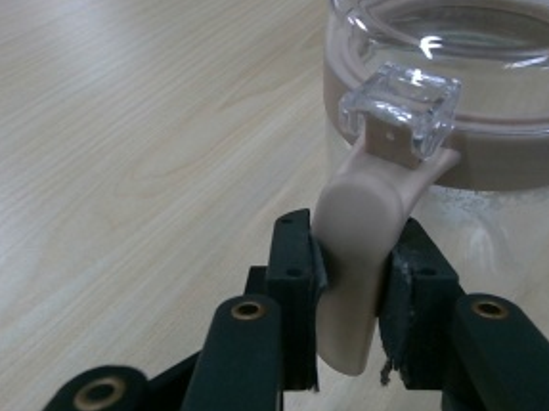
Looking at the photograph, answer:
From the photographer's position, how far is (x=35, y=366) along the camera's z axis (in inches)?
6.11

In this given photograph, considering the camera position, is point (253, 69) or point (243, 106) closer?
point (243, 106)

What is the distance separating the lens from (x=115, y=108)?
266 mm

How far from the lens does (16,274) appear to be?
18.5 cm

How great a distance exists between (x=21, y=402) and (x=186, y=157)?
0.13m

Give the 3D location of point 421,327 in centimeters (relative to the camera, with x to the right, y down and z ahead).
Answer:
(2.6, 2.2, 7.0)

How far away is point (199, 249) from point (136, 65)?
0.18m

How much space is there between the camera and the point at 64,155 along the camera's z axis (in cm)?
23.8

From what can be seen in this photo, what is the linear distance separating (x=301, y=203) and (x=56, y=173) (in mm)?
133

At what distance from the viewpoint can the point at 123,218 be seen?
0.659ft

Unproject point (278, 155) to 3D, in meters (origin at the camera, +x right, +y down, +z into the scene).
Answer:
(0.003, -0.026, 0.220)

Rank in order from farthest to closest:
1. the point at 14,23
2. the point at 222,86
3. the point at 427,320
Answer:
the point at 14,23 → the point at 222,86 → the point at 427,320

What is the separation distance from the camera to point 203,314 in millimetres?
162

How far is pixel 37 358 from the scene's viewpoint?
0.515ft

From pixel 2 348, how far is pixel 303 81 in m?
0.21

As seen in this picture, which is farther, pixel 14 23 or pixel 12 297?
pixel 14 23

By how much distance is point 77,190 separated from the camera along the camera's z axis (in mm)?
217
